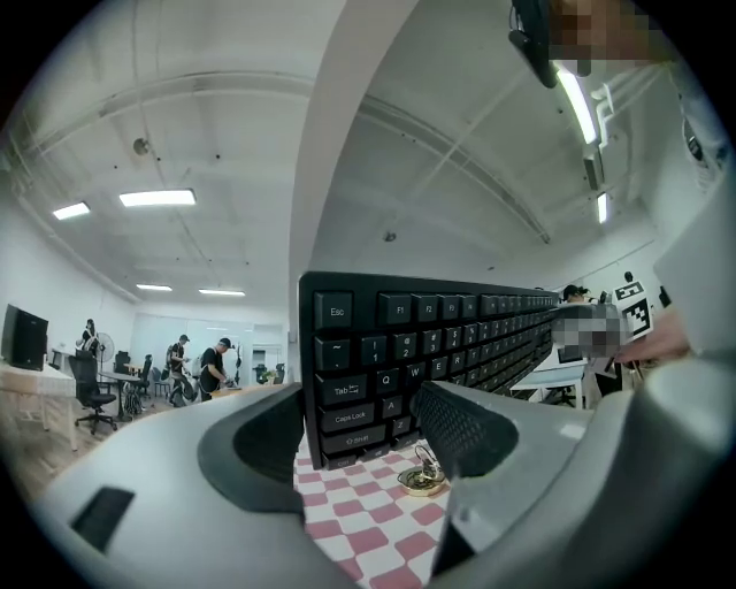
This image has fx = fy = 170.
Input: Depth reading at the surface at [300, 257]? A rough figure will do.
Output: roughly 1.7 m
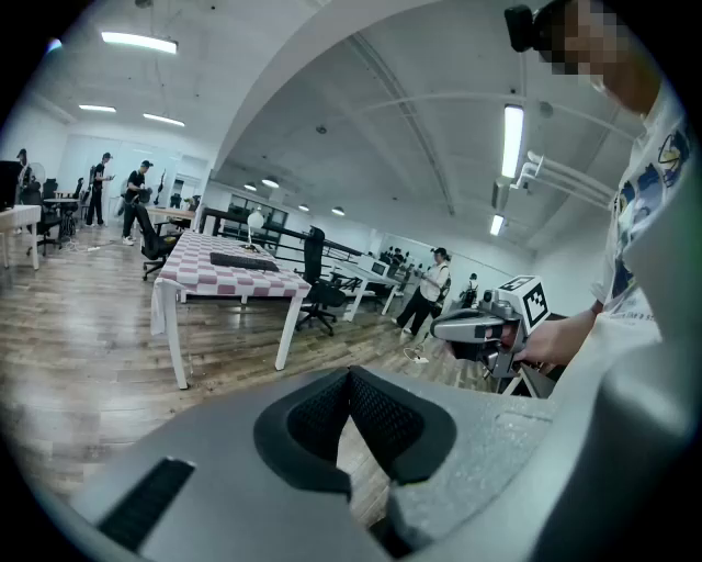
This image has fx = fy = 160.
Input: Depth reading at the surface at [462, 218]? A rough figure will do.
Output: roughly 4.2 m
